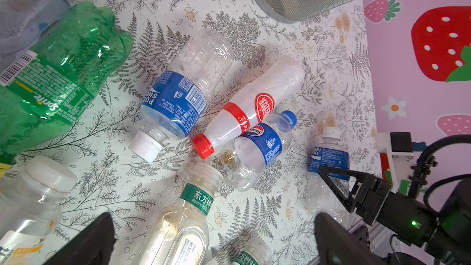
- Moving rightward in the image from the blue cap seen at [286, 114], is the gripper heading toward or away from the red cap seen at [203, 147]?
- Away from
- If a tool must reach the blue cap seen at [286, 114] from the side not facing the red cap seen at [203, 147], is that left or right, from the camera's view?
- Right
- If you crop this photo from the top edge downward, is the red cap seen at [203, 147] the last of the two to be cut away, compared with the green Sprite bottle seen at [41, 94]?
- Yes
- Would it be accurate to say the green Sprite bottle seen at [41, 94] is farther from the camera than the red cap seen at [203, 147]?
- No
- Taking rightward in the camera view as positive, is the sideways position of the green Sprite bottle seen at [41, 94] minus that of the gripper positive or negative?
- Negative
